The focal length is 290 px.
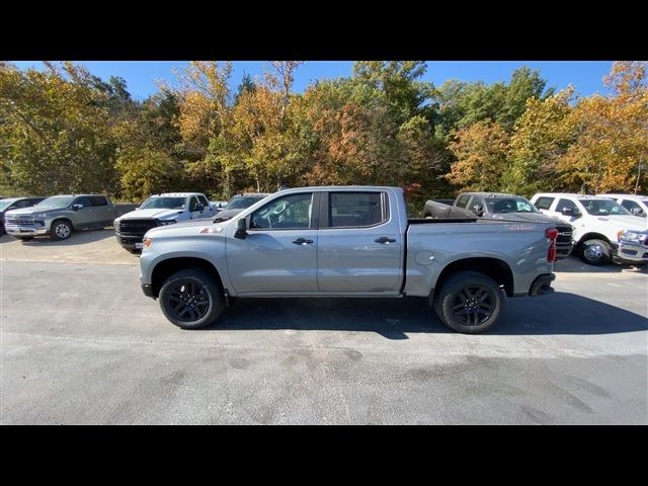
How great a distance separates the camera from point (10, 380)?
287 centimetres

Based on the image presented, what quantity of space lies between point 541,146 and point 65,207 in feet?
77.2

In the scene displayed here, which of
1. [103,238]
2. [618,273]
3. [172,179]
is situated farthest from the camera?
[172,179]

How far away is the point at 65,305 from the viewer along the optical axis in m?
4.98

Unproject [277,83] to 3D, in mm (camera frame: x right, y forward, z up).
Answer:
(-2496, 15508, 8640)

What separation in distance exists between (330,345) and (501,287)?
256 cm

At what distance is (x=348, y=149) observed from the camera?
16.0 m

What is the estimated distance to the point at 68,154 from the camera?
53.8ft

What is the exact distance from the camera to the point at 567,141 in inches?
620

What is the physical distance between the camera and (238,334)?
3.84 m

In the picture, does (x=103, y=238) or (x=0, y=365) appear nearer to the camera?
(x=0, y=365)

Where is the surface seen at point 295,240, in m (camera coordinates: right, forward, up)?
(-0.38, 3.76, 0.03)

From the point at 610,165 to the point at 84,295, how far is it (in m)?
20.2

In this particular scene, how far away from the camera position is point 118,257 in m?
8.66

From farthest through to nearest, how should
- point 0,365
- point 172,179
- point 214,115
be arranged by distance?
point 172,179 > point 214,115 > point 0,365

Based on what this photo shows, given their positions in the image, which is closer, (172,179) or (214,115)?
(214,115)

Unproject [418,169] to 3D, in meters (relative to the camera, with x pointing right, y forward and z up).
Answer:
(7.08, 21.41, 5.49)

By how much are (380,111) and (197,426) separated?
19.6 meters

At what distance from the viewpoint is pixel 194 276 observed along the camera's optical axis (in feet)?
12.8

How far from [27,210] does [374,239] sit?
13.4 meters

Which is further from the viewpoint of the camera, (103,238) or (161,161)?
(161,161)

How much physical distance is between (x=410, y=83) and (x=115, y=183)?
2458 cm

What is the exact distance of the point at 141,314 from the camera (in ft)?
15.0
